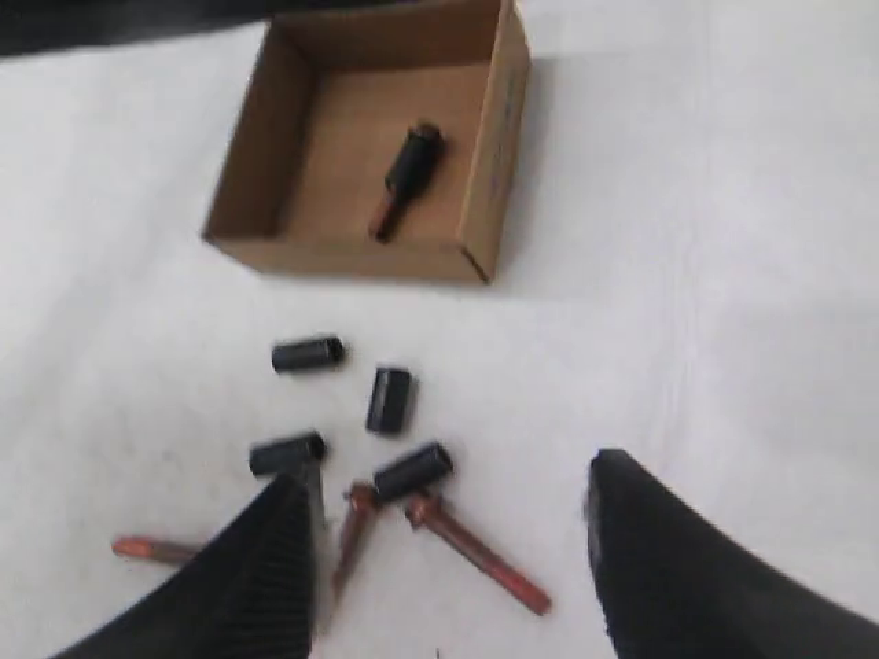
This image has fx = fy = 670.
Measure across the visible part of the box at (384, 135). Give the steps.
True span ≈ 14.6 cm
Edges: (236, 128), (517, 142)
Apparent span = sqrt((517 - 236)^2 + (142 - 128)^2) = 281 px
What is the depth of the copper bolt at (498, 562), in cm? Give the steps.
True span ≈ 7.0 cm
Edges: (410, 501), (550, 599)
Apparent span = sqrt((550 - 410)^2 + (599 - 501)^2) = 171 px
Depth = focal length * true span / apparent span = 670 * 7.0 / 171 = 27.4 cm
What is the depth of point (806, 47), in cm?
30.8
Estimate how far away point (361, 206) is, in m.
0.358
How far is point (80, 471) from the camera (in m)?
0.369
